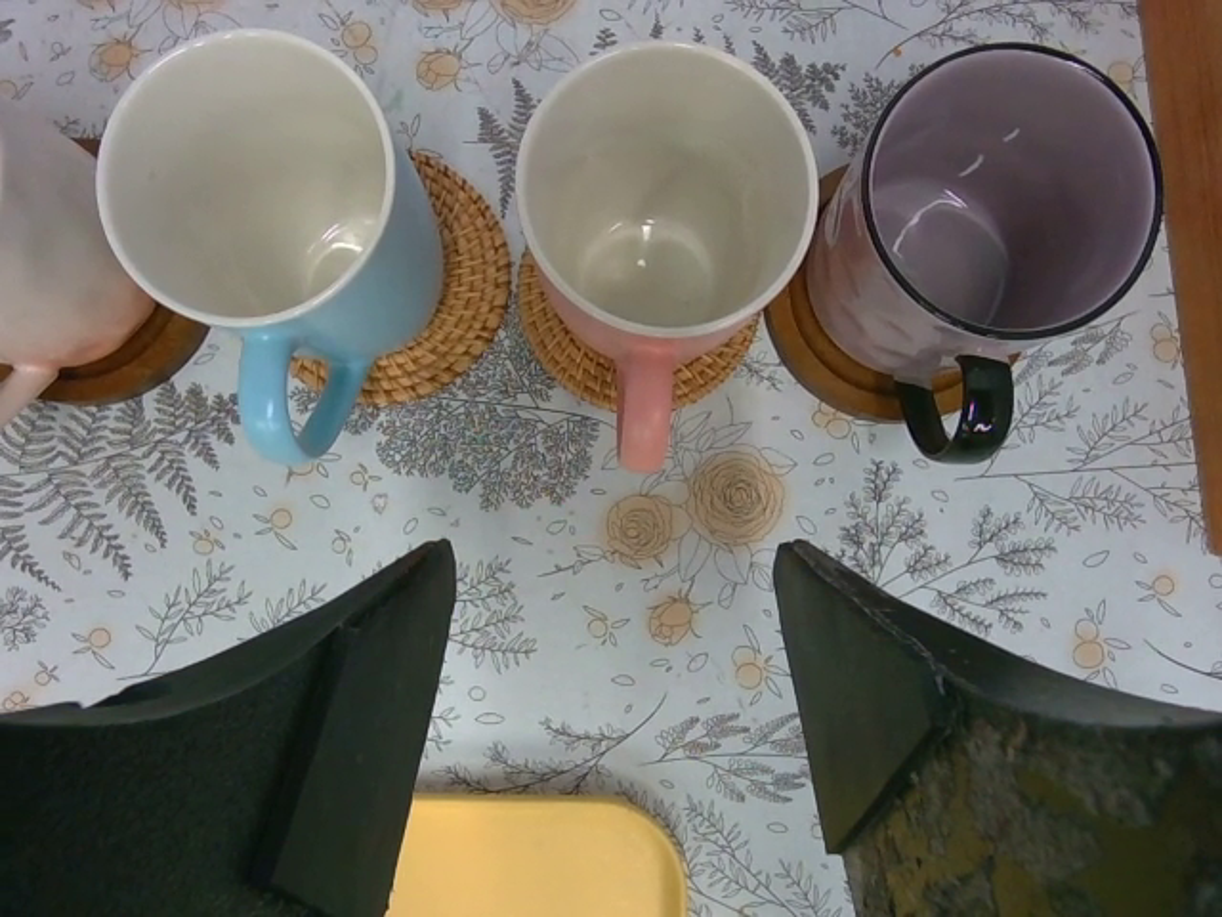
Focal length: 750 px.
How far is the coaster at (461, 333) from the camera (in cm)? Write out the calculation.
Real span ≈ 9.1 cm
Edge pixels: (422, 399), (470, 184)
Span in pixels = √((470 - 422)² + (399 - 184)²) = 220 px
Distance = focal length × real span / span in pixels = 750 × 9.1 / 220 = 31.0 cm
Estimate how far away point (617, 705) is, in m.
0.300
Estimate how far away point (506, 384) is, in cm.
30.7
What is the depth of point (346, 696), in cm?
9.1
